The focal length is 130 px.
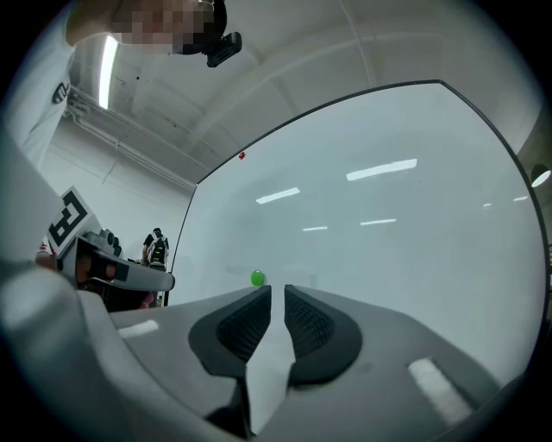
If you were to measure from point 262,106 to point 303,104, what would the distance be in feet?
2.346

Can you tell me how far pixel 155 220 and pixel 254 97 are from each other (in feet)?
10.149

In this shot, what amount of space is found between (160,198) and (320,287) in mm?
3454

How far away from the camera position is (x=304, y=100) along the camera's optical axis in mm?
1744

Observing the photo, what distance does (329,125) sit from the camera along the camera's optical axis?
259 millimetres

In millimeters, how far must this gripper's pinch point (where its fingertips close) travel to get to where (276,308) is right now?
122

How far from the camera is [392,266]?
120 mm

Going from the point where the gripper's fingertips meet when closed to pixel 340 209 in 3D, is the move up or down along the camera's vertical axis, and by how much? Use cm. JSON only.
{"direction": "up", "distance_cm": 6.7}

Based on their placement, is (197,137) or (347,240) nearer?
(347,240)

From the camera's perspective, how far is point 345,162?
8.06 inches

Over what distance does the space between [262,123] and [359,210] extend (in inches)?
109.67

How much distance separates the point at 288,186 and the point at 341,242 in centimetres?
15.5

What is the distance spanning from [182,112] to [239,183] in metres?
3.051

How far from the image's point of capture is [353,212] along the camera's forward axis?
6.76 inches

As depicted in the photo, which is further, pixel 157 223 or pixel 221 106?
pixel 157 223

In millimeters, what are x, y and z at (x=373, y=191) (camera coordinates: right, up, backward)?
(140, 40, -163)

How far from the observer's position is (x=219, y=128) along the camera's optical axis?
2265 mm

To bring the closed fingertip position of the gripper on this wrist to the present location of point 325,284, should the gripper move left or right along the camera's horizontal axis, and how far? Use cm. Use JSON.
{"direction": "right", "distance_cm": 7.3}

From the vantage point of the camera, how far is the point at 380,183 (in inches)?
6.24

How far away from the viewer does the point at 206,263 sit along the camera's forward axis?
358mm

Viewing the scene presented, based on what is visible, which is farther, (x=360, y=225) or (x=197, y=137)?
(x=197, y=137)

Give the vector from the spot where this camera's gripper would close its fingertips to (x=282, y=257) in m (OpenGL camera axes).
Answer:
(0.017, -0.013, -0.109)

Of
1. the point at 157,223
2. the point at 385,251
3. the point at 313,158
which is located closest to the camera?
the point at 385,251

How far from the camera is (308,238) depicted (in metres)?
0.200

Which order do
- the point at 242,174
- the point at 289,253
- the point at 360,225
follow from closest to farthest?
1. the point at 360,225
2. the point at 289,253
3. the point at 242,174

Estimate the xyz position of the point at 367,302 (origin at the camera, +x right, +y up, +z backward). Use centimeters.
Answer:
(10.9, -10.0, -12.1)

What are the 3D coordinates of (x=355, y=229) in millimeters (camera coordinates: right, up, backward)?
(108, -14, -162)
